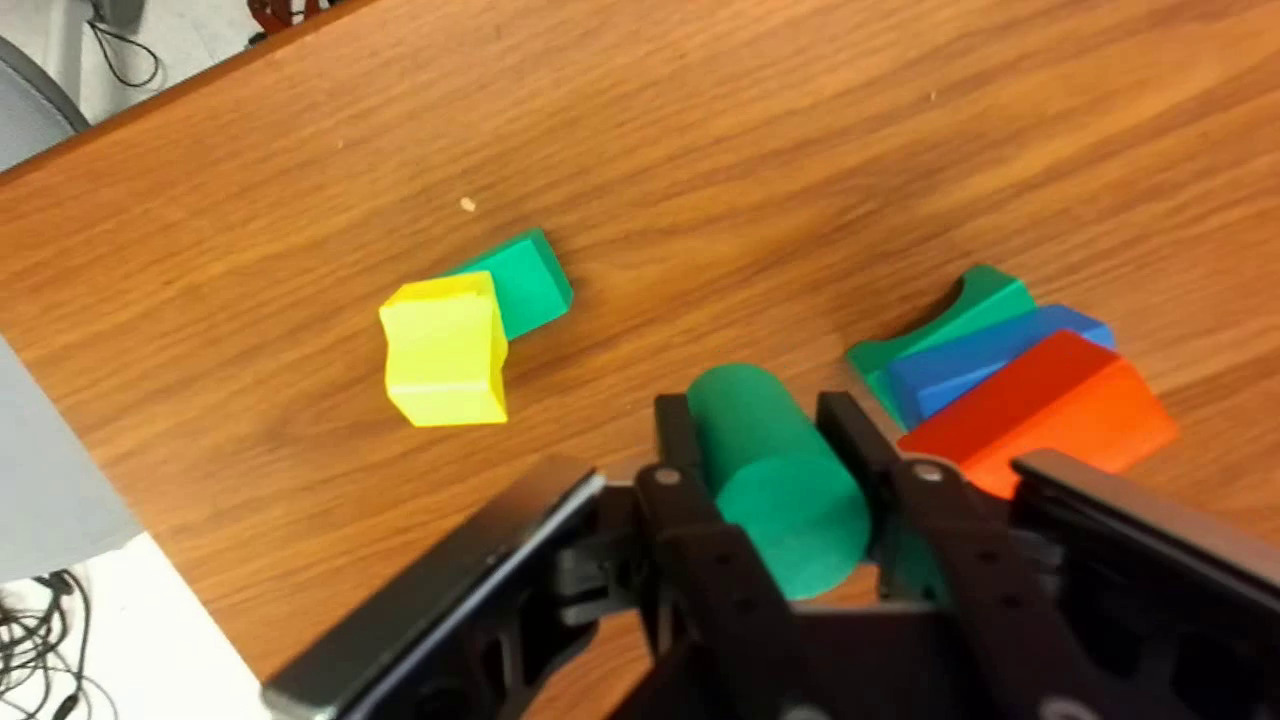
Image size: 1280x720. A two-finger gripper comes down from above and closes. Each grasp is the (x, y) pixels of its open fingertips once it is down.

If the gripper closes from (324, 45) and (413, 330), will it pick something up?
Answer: No

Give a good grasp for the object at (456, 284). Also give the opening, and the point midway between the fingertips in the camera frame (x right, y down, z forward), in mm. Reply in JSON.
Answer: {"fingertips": [[423, 225], [534, 441]], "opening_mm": 76, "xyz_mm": [-50, -8, 229]}

